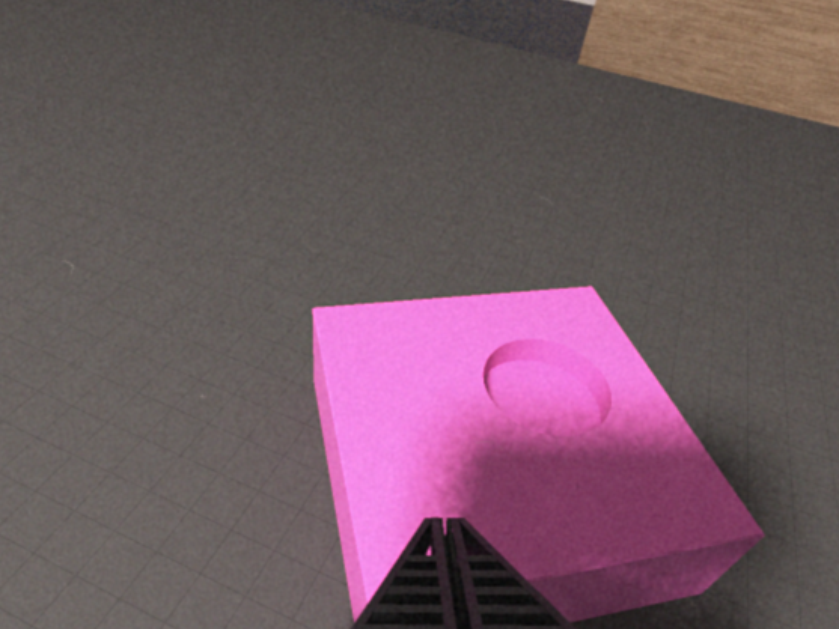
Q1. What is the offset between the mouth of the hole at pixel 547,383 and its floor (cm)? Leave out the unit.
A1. 1.0

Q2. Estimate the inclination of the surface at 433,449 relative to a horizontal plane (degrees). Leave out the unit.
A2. 0

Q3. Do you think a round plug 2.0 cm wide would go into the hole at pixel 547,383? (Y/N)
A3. Y

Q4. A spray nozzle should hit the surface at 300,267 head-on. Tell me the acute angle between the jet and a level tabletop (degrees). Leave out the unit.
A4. 90

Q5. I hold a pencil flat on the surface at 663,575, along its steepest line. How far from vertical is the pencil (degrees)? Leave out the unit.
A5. 0

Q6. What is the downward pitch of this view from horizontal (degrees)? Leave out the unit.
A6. 41

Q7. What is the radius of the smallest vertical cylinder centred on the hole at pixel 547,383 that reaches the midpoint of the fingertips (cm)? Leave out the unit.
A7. 6.9

